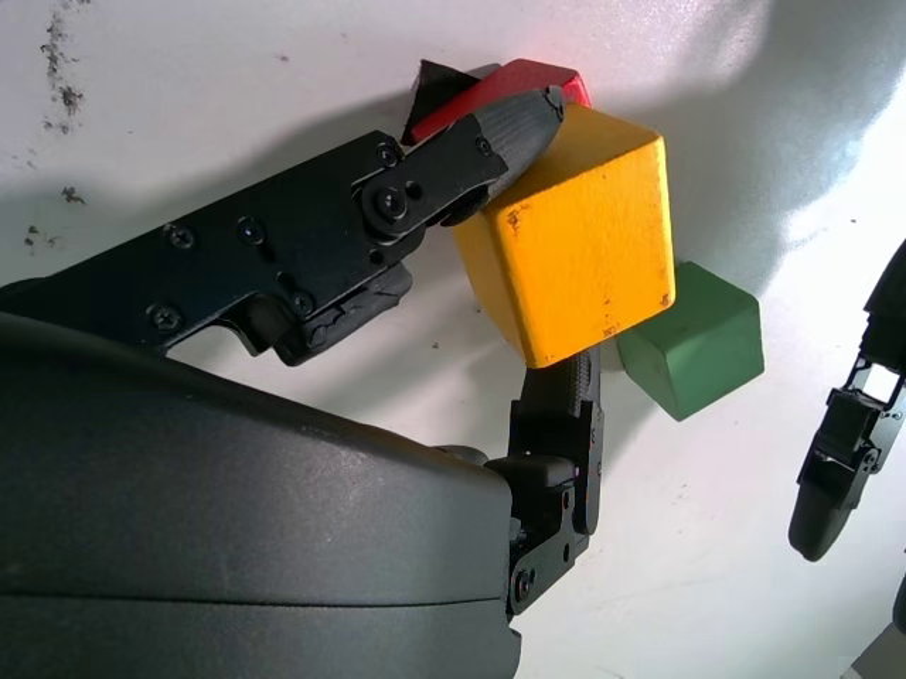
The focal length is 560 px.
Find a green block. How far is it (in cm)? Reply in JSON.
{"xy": [695, 351], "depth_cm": 23.3}
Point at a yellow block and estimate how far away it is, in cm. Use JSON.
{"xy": [581, 234], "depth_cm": 12.5}
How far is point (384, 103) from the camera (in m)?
0.193
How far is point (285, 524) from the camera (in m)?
0.061
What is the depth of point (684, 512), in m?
0.360
